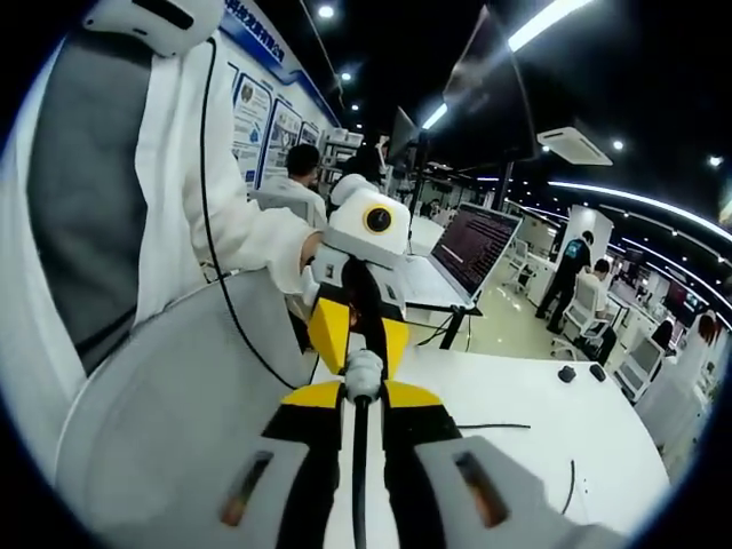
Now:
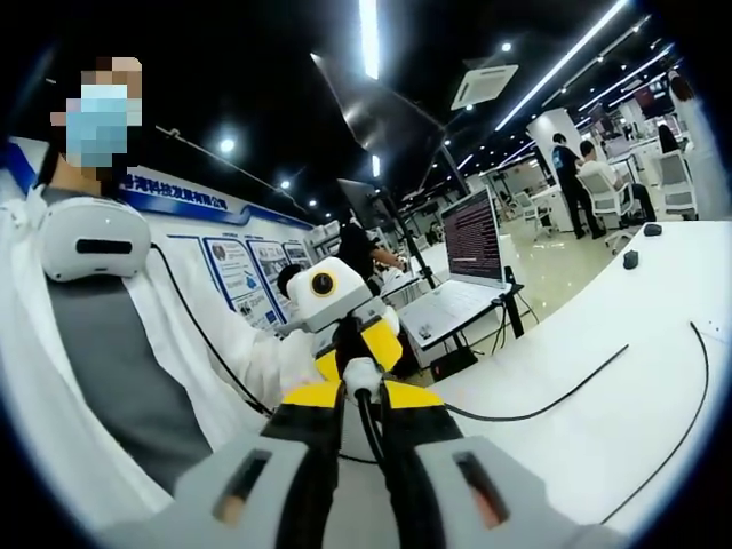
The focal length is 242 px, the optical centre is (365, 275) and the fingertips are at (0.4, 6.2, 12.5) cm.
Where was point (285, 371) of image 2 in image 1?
[252, 241]
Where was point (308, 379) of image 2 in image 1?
[274, 268]
